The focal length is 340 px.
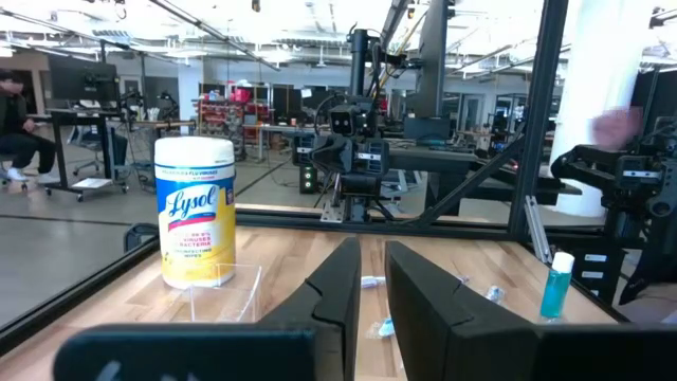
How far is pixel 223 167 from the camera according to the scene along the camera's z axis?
1.360ft

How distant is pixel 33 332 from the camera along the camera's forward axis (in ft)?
1.107

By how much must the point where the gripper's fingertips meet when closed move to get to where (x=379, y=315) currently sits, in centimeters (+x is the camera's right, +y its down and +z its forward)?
(3.2, 11.8, 27.6)

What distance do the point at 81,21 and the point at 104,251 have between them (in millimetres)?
3440

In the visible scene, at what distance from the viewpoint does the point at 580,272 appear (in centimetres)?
75.4

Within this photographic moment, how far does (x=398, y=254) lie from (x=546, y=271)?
1.651ft

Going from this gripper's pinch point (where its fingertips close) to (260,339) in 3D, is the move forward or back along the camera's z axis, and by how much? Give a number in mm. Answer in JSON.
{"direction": "back", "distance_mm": 74}

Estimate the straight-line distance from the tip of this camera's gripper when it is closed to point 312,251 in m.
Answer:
0.433

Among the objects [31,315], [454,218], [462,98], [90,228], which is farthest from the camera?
[462,98]

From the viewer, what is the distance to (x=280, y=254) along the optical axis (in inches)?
20.39

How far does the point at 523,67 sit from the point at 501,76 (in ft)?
0.787

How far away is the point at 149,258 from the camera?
483mm

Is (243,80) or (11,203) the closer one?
(11,203)

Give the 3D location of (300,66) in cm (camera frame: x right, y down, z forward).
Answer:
(-50.4, -158.8, 425.0)

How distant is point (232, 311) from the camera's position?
0.382 m

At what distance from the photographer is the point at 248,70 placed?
430.1cm

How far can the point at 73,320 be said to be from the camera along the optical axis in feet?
1.173

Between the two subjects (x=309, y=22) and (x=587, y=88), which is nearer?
(x=587, y=88)

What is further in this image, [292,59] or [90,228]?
[292,59]

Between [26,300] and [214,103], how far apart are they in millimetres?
3003

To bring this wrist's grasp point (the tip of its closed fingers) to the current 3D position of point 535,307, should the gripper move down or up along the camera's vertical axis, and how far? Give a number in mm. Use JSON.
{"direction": "down", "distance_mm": 117}

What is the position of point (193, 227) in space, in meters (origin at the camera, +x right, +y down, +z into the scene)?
(-0.174, 0.039, 0.400)

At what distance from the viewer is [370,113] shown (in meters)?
0.559

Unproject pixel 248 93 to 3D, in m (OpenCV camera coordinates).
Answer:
(-1.159, -1.244, 4.239)

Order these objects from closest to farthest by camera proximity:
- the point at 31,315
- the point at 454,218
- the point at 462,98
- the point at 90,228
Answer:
1. the point at 31,315
2. the point at 454,218
3. the point at 90,228
4. the point at 462,98

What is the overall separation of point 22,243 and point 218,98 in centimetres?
254.3

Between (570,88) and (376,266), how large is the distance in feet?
10.271
